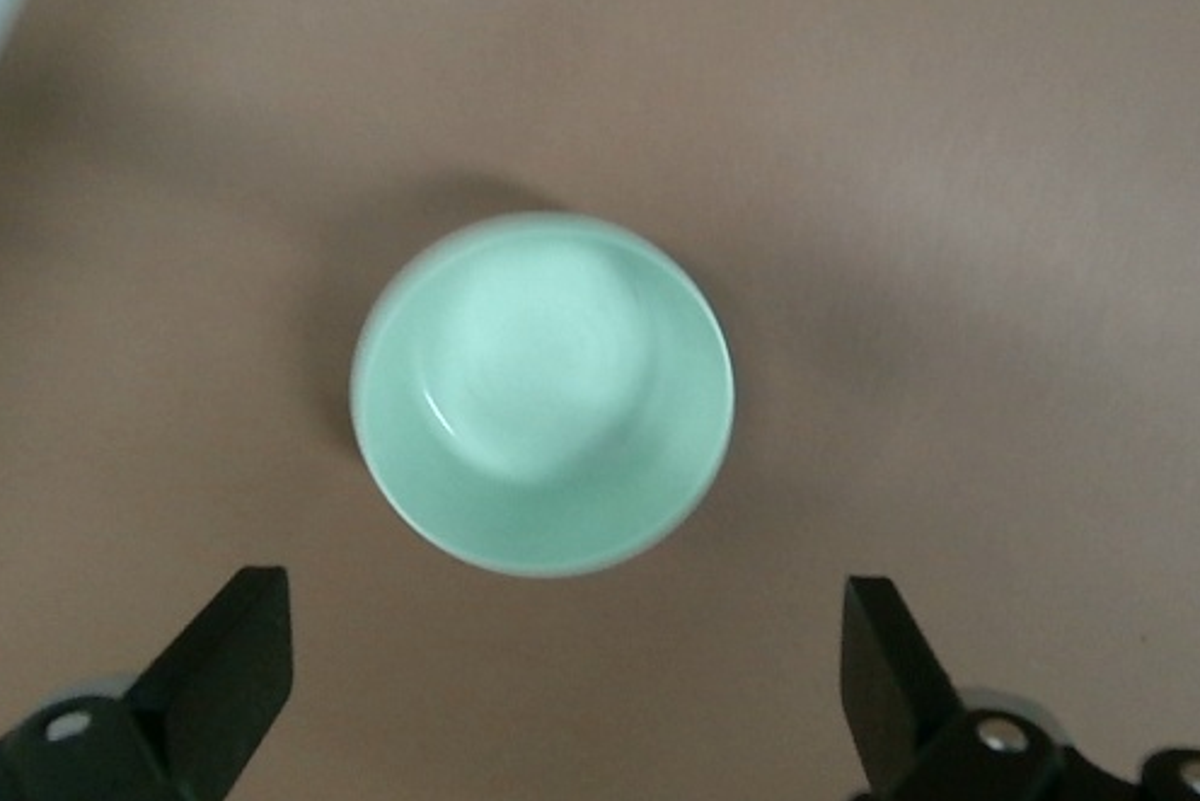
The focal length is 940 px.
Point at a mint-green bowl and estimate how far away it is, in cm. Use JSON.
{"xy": [540, 376], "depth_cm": 33.9}
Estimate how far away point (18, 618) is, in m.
0.334
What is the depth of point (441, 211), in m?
0.320
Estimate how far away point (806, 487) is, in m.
0.362
